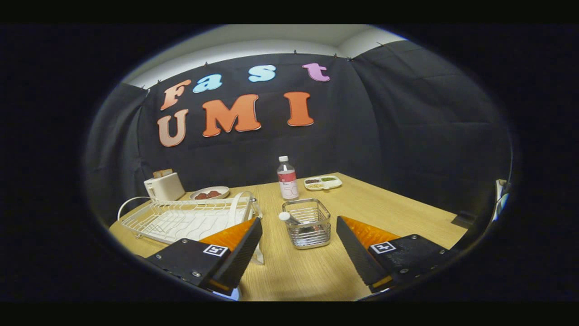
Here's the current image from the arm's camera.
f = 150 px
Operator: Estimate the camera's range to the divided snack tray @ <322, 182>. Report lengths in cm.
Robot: 60.6 centimetres.
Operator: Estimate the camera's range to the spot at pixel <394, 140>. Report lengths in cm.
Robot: 73.8 centimetres.
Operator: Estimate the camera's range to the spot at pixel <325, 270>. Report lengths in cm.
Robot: 17.3 centimetres.
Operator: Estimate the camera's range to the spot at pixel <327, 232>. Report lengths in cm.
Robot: 22.9 centimetres.
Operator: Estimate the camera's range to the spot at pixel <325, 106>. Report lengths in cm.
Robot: 79.0 centimetres.
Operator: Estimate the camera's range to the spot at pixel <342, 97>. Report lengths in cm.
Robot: 79.2 centimetres.
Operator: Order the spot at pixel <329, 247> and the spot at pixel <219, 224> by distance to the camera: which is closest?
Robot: The spot at pixel <329, 247>.
